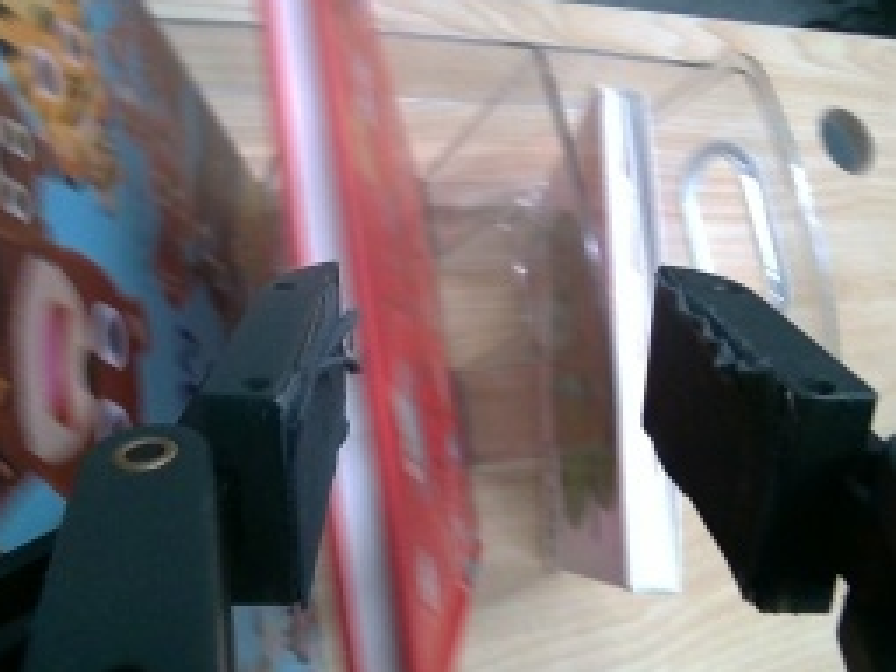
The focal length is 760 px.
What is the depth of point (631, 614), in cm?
37.3
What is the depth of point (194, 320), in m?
0.195
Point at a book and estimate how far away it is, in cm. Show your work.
Pixel: (610, 491)
Edges: (591, 107), (619, 582)
Size in pixels = sqrt((619 - 591)^2 + (582 - 107)^2) = 476 px
True size: about 17.2 cm
Depth = focal length * true size / size in pixels = 760 * 17.2 / 476 = 27.5 cm
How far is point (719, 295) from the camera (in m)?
0.097
